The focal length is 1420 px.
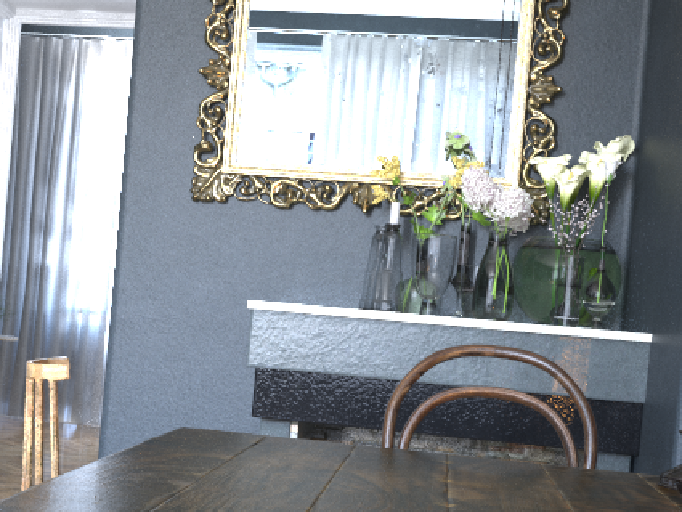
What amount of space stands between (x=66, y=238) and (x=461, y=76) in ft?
20.8

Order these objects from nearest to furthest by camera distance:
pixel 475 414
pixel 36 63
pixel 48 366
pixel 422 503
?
pixel 422 503
pixel 48 366
pixel 475 414
pixel 36 63

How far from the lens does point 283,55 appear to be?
429 cm

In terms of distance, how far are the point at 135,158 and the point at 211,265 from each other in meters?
0.40

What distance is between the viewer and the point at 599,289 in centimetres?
382

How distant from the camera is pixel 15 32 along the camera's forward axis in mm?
6496

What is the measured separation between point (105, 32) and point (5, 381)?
2.66 m

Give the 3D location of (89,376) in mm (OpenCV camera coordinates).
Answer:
(-1808, 865, 10108)

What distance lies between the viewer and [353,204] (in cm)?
427

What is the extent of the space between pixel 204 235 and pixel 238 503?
268cm

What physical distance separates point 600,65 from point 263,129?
0.98 meters

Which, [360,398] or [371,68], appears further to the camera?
[371,68]

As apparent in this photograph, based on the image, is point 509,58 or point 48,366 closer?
point 48,366

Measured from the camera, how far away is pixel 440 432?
11.9 ft

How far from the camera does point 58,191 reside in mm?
10185

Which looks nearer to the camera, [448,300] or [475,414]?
[475,414]

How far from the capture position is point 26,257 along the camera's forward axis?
1016cm

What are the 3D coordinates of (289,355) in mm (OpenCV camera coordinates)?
(-132, 255, 3659)

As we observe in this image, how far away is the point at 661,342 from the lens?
341 cm

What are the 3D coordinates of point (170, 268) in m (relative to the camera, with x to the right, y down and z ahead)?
(-0.51, 0.04, 4.30)

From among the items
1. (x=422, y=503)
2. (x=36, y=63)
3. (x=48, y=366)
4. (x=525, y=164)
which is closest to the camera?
(x=422, y=503)

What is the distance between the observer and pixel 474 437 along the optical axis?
3.63 m

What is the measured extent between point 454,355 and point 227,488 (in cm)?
113
